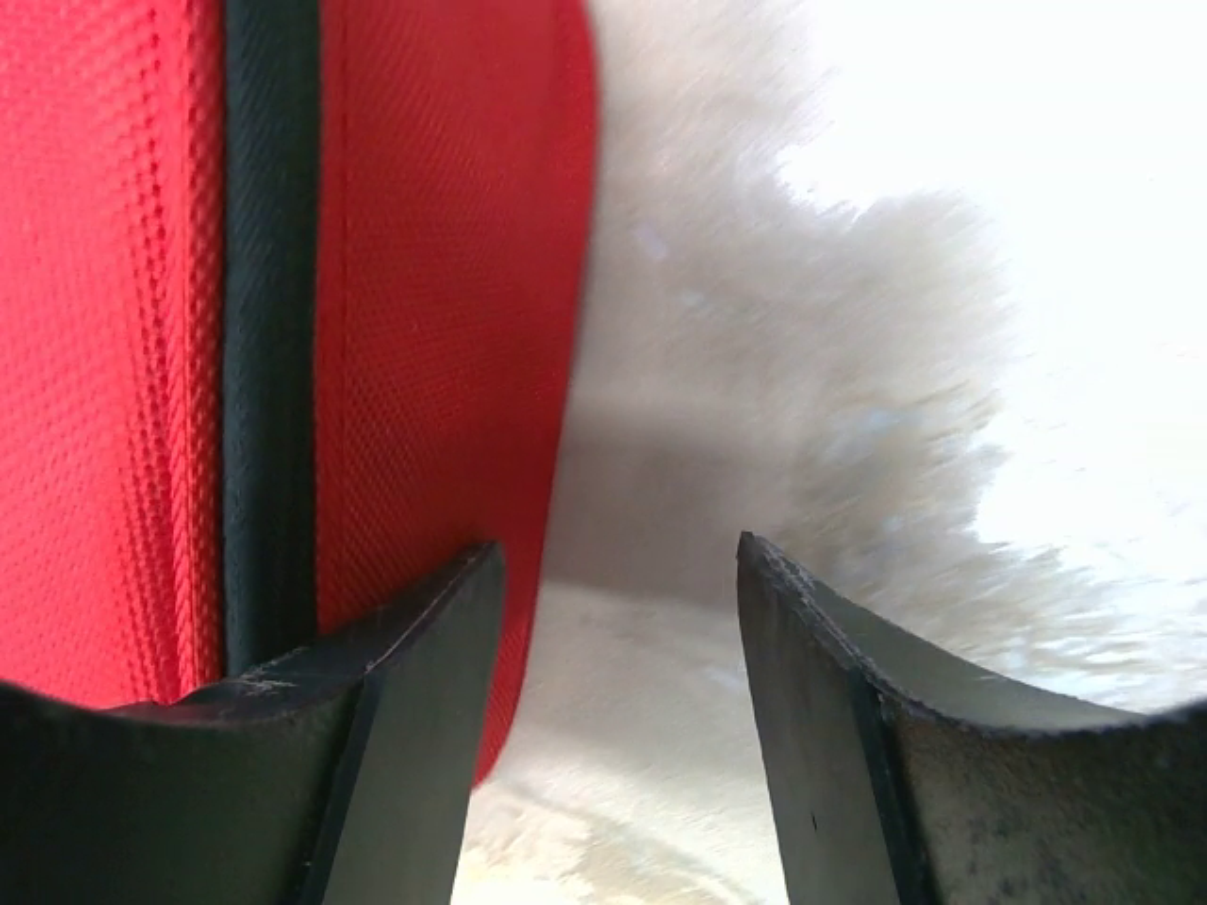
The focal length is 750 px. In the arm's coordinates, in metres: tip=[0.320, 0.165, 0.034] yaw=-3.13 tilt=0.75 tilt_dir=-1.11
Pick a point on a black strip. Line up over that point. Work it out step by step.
Black strip: at (270, 32)
Going straight down, the gripper lands at: (644, 527)
Gap right in the picture: about -0.021 m
Gap up in the picture: about 0.081 m
Picture right, in the arm's axes = (cos(yaw), sin(yaw)) = (cos(-3.13), sin(-3.13)) = (-1.000, -0.012)
Picture up, in the arm's axes = (-sin(yaw), cos(yaw)) = (0.012, -1.000)
Move = gap right * picture right + gap up * picture up = -0.021 * (-1.000, -0.012) + 0.081 * (0.012, -1.000) = (0.022, -0.081) m
New position = tip + move = (0.320, 0.165) + (0.022, -0.081) = (0.342, 0.084) m
Distance to move = sqrt(0.022^2 + (-0.081)^2) = 0.084 m
Lined up before moving (within 0.02 m)? 0.084 >= 0.02, so no
